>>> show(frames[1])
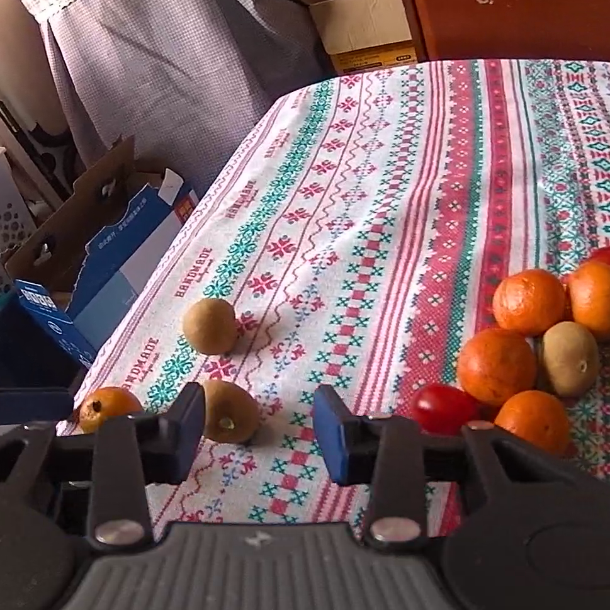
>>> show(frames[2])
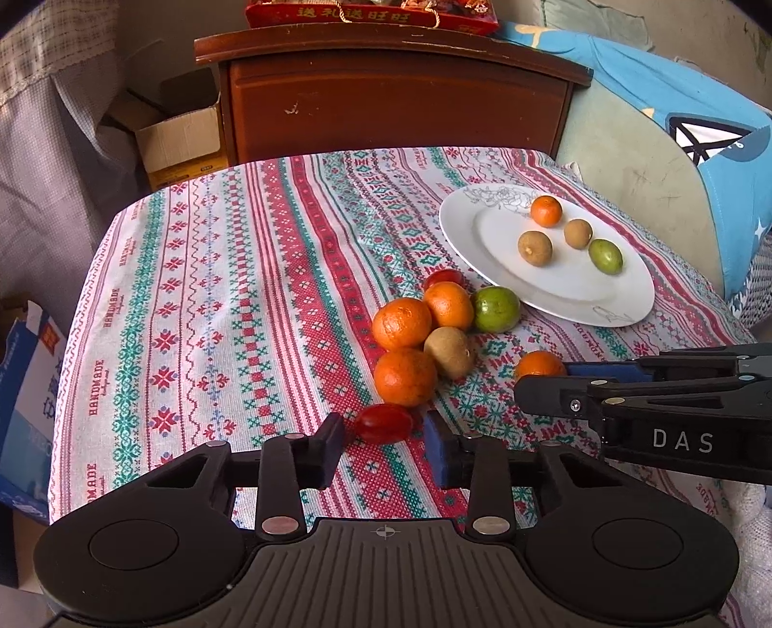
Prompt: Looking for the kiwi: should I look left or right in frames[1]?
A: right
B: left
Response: A

